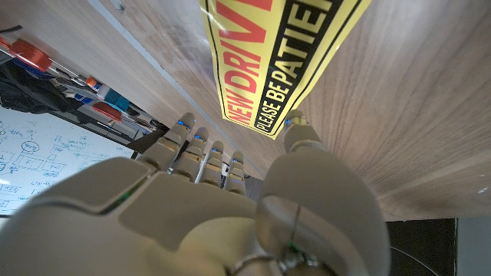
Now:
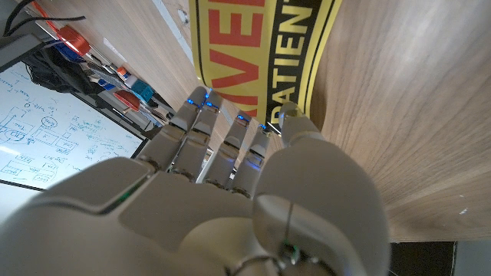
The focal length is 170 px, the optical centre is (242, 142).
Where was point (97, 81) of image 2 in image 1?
[74, 96]
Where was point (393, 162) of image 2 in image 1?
[399, 147]
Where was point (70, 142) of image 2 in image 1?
[57, 163]
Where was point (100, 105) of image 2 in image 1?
[83, 120]
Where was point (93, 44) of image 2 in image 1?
[54, 56]
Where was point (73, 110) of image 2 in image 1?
[54, 130]
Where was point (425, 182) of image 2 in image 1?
[438, 164]
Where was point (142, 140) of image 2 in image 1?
[133, 150]
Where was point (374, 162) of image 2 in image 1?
[375, 148]
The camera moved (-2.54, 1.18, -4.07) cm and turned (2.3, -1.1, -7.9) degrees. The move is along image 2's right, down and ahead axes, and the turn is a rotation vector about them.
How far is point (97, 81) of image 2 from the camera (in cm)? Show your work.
Match in image 1: (74, 96)
Lens distortion: small, but non-square pixels can throw off triangulation
Depth ≈ 119.7 cm
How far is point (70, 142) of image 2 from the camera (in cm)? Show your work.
Match in image 1: (57, 163)
Lens distortion: small
Corrected for the turn = (57, 163) rotated by (-2.3, 1.1, 7.9) degrees = (62, 144)
Shift in x = 62 - 70 = -8 px, too small to triangulate
Depth ≈ 147.4 cm
